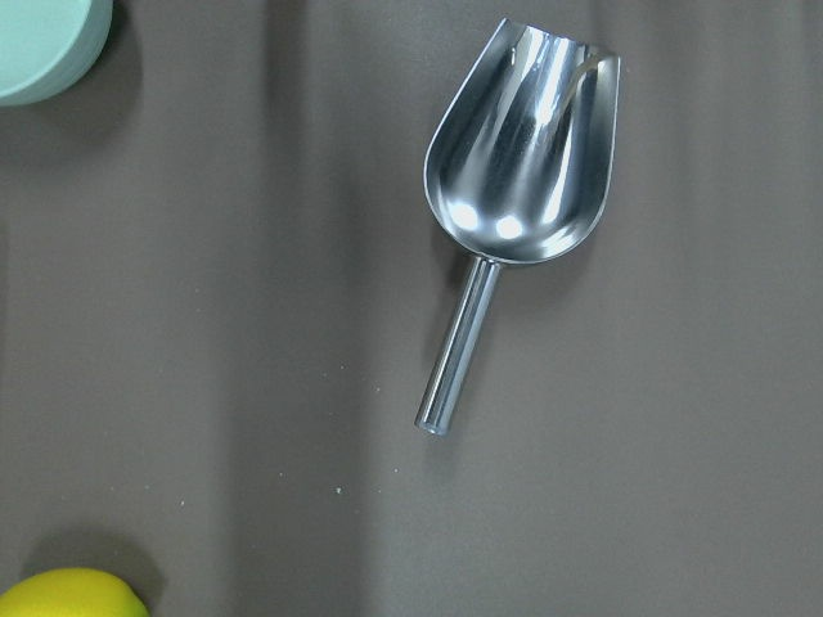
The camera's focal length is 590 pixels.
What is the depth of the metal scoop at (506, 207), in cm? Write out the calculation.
Physical size ≈ 23.2 cm
Opposite edges: (437, 433), (559, 36)
Size in the image = √((559 - 437)² + (433 - 36)²) = 415 px
Depth = focal length · physical size / size in the image = 590 · 23.2 / 415 = 33.0 cm
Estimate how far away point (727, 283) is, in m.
0.347
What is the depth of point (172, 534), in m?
0.368
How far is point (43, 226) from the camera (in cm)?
37.2
